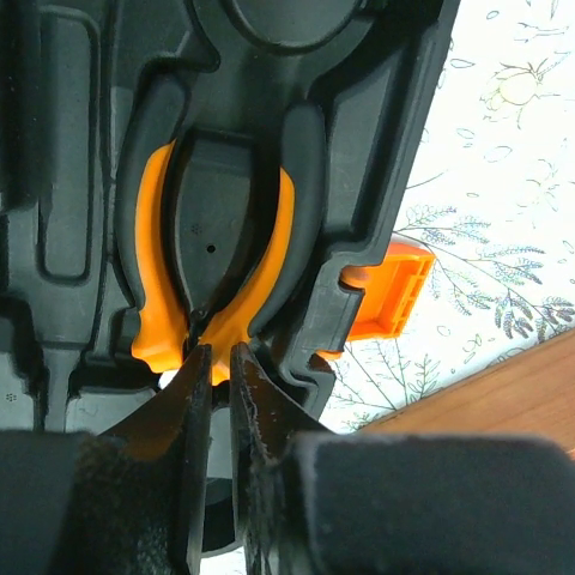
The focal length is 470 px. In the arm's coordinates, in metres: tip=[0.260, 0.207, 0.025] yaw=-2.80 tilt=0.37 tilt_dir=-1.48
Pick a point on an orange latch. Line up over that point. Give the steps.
Orange latch: at (392, 288)
Spot straight below the gripper: (217, 332)
Gap right in the image ≈ 0.068 m
Gap up in the image ≈ 0.003 m
Image right, in the arm's axes = (cos(yaw), sin(yaw)) = (cos(-2.80), sin(-2.80)) = (-0.942, -0.335)
Image up, in the arm's axes = (-sin(yaw), cos(yaw)) = (0.335, -0.942)
Move = gap right × image right + gap up × image up = 0.068 × (-0.942, -0.335) + 0.003 × (0.335, -0.942) = (-0.063, -0.026) m
New position = tip + move = (0.260, 0.207) + (-0.063, -0.026) = (0.197, 0.181) m
Length of the move = √((-0.063)² + (-0.026)²) = 0.068 m
Lined up before moving (within 0.02 m)? 0.068 ≥ 0.02, so no
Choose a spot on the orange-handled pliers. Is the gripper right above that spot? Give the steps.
Orange-handled pliers: at (149, 240)
Spot straight below the gripper: (217, 332)
Gap right in the image ≈ -0.020 m
Gap up in the image ≈ 0.036 m
Image right, in the arm's axes = (cos(yaw), sin(yaw)) = (cos(-2.80), sin(-2.80)) = (-0.942, -0.335)
Image up, in the arm's axes = (-sin(yaw), cos(yaw)) = (0.335, -0.942)
Move = gap right × image right + gap up × image up = -0.020 × (-0.942, -0.335) + 0.036 × (0.335, -0.942) = (0.031, -0.027) m
New position = tip + move = (0.260, 0.207) + (0.031, -0.027) = (0.291, 0.180) m
Length of the move = √(0.031² + (-0.027)²) = 0.041 m
Lined up (within 0.02 m)? 0.041 ≥ 0.02, so no
